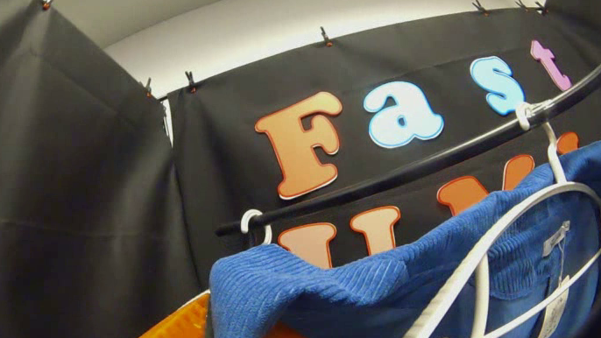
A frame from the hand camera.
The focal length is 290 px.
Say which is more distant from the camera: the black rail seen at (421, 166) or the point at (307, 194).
the point at (307, 194)
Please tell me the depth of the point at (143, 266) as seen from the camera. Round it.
approx. 51 cm
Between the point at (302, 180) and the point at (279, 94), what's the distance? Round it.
approx. 31 cm
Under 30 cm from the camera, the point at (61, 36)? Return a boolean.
false
